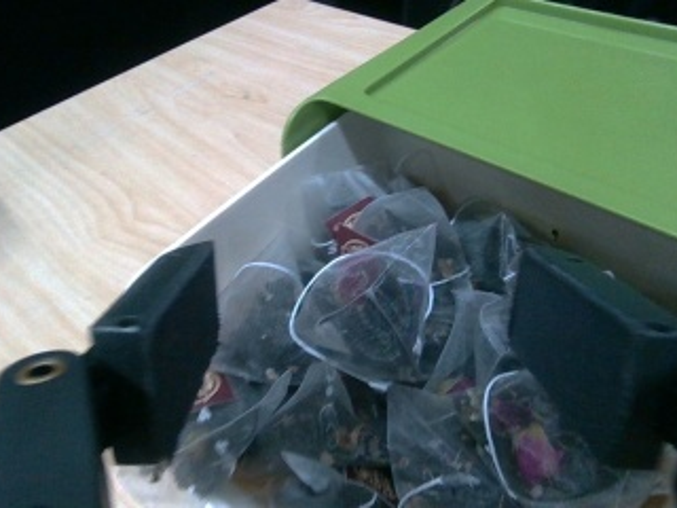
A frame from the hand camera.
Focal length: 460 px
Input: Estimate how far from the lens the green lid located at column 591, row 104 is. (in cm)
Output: 15.6
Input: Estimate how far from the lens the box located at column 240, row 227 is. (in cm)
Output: 14.9
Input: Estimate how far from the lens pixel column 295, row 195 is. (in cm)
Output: 16.4
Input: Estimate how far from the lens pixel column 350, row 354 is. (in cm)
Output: 12.8
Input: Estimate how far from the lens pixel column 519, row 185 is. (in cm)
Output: 17.0
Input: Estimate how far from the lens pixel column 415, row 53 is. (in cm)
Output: 17.6
